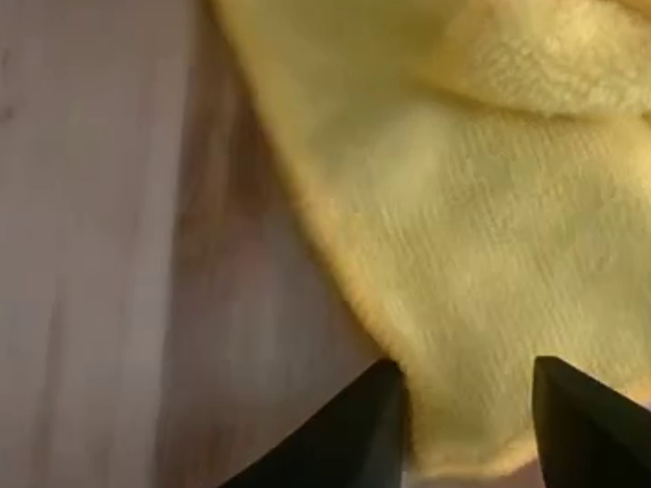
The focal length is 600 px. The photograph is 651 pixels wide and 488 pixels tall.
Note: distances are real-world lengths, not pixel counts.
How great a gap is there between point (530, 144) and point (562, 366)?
5.3cm

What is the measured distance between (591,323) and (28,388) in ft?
0.333

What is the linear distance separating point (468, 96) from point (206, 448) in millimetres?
87

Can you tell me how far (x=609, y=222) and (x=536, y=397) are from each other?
0.046 meters

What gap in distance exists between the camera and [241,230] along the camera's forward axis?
114 mm

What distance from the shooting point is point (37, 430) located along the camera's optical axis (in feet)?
0.325

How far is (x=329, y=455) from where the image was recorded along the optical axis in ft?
0.222

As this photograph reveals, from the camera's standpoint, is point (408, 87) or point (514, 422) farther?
point (408, 87)

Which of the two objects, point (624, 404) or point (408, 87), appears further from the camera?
point (408, 87)

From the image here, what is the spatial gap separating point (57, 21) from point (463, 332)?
3.84 inches

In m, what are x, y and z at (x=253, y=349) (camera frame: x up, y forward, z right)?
(-0.019, 0.107, -0.012)

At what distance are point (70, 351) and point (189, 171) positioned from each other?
0.038 m

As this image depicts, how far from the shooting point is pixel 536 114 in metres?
0.127

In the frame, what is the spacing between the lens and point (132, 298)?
0.108 meters

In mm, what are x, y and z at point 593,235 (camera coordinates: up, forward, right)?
(2, 119, 56)

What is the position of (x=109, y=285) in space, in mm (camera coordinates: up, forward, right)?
(-7, 108, -36)

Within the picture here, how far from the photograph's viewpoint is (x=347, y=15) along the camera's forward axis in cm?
13.3

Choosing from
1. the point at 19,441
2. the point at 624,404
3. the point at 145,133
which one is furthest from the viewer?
the point at 145,133

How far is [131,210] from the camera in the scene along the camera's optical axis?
11.3 centimetres

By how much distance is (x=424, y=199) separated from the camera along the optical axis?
0.120 metres

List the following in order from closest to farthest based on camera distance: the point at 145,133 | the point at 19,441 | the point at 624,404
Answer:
the point at 624,404, the point at 19,441, the point at 145,133

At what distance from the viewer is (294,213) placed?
117mm

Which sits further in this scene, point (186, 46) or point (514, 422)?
point (186, 46)
